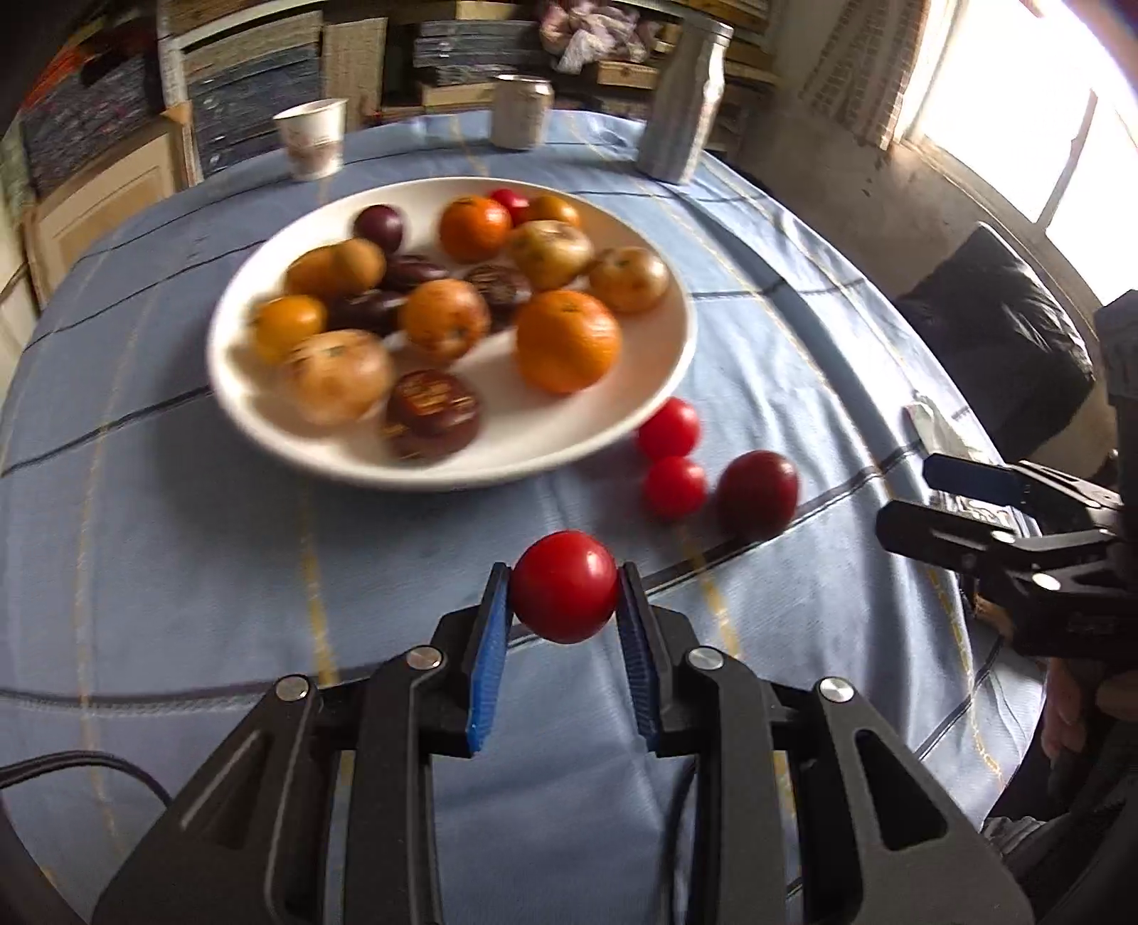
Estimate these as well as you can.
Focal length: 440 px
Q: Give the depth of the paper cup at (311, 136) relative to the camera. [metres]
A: 0.281 m.
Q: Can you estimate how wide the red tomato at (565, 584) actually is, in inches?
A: 1.1 in.
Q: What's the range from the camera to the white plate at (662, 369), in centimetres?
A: 19.0 cm.
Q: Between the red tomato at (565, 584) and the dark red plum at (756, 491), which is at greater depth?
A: The dark red plum.
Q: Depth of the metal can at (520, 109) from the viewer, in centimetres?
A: 34.7 cm.
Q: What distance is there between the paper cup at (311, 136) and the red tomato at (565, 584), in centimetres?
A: 46.6 cm.
